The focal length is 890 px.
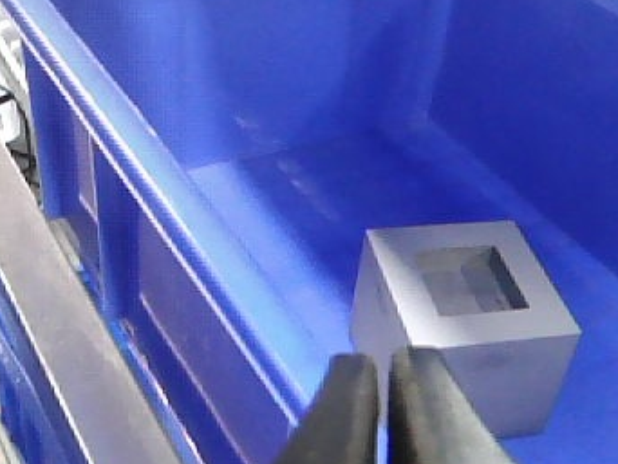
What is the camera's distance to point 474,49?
2.157 ft

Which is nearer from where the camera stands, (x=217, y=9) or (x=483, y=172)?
(x=217, y=9)

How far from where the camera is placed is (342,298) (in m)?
0.548

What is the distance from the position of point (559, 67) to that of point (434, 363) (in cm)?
51.7

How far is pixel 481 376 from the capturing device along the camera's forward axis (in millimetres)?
438

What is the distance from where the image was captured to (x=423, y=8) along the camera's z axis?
65.7 centimetres

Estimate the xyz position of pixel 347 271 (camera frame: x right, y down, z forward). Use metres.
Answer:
(0.025, 0.025, 0.567)

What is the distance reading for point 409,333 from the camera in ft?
1.380

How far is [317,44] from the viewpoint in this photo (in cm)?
62.6

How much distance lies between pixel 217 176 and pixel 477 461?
55.5 centimetres

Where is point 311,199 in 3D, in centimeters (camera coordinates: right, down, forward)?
(0.2, -2.3, 62.5)

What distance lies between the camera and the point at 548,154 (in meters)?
0.617

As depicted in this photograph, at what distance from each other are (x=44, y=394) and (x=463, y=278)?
22.6 cm

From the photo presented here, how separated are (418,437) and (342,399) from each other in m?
0.010

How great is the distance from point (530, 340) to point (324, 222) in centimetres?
21.1

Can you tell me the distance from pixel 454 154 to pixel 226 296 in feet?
1.351

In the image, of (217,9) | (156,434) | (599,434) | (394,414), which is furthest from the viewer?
(217,9)

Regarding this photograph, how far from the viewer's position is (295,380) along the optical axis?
281mm

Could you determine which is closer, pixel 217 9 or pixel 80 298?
pixel 80 298

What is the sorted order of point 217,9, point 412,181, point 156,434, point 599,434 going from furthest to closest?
point 412,181 > point 217,9 > point 599,434 > point 156,434

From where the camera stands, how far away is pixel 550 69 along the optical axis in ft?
1.956

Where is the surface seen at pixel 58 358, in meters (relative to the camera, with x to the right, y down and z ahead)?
(-0.125, 0.063, 0.465)
